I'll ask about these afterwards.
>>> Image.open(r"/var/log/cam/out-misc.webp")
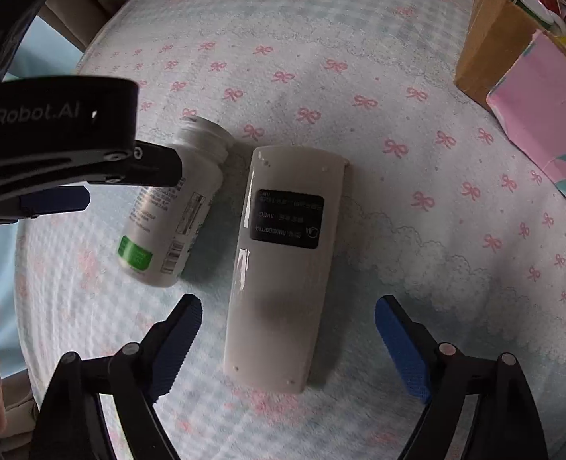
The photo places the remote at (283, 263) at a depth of 5.2 inches.
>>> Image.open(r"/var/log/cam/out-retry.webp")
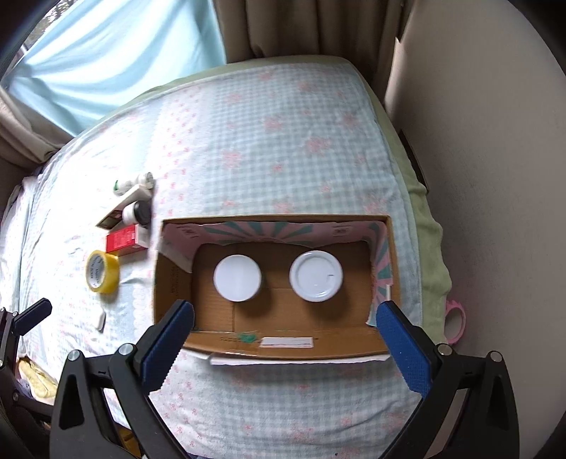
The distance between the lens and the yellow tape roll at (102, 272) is 13.5 inches.
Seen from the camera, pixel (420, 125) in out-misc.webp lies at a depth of 5.2 inches.
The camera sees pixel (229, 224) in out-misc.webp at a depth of 6.2 inches.
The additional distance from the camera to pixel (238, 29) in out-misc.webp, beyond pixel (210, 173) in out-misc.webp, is 1.1 inches.
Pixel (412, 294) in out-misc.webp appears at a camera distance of 5.2 inches.
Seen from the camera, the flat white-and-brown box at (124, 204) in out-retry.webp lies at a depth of 14.4 inches.
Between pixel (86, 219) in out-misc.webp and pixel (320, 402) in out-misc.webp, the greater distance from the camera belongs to pixel (86, 219) in out-misc.webp.
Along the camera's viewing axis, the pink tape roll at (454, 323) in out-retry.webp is 14.6 inches out.
